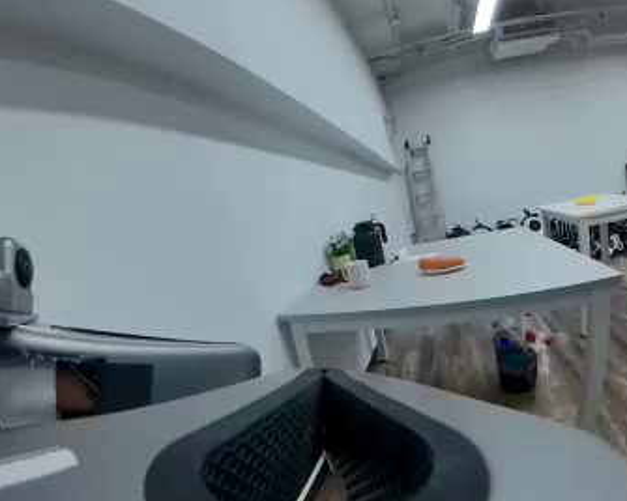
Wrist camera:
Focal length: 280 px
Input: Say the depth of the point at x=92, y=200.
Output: It's roughly 0.44 metres from the lens.
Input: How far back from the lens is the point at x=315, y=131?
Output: About 1.35 metres from the camera.
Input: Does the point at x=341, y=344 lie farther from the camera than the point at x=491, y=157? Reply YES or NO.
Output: NO.
